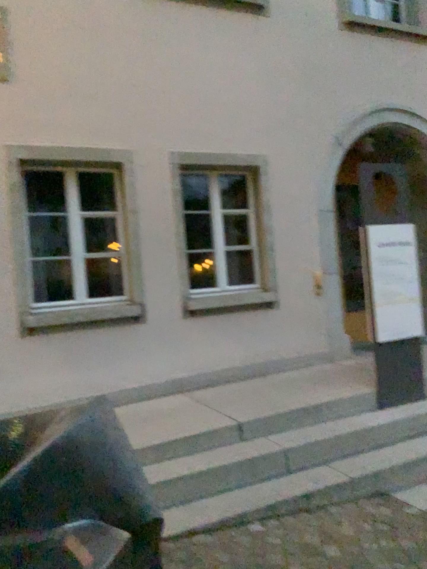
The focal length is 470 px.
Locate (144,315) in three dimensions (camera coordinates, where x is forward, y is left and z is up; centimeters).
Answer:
(439, 63, -35)

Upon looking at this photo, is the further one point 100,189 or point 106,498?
point 100,189

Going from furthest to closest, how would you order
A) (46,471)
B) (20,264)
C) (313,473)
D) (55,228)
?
1. (55,228)
2. (20,264)
3. (313,473)
4. (46,471)

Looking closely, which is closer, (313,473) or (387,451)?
(313,473)

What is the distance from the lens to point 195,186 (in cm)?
484

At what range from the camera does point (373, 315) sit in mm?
3805

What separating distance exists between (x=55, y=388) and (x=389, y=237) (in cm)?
308

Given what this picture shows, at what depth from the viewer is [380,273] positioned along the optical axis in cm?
385

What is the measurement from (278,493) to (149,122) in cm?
337

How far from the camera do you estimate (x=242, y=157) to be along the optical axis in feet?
16.0

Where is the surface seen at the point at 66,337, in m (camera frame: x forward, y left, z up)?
(4.11, 1.26, -0.52)

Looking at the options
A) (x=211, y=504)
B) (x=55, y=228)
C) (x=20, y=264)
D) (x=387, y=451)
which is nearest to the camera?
(x=211, y=504)

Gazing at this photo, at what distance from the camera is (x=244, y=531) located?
8.43ft

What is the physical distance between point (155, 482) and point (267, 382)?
5.81 feet

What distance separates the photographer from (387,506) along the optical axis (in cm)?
289

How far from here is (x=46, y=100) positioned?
13.6 feet

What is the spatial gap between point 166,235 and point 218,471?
2246mm

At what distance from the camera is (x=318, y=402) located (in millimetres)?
3756

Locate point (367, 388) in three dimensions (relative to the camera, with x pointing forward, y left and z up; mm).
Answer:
(4047, -1318, -945)

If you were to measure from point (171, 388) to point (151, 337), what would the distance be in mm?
507

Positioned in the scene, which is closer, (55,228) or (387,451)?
(387,451)

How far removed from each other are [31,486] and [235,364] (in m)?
3.70

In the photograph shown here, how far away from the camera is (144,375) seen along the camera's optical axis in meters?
4.35
